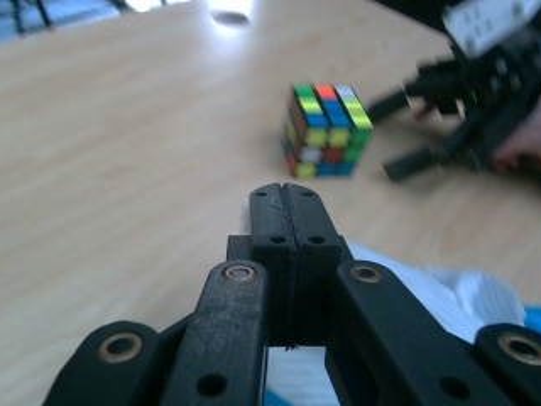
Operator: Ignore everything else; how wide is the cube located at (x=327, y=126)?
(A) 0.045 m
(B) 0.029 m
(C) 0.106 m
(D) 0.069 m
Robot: D
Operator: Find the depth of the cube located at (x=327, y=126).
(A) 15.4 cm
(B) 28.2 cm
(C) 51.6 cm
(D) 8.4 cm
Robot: B
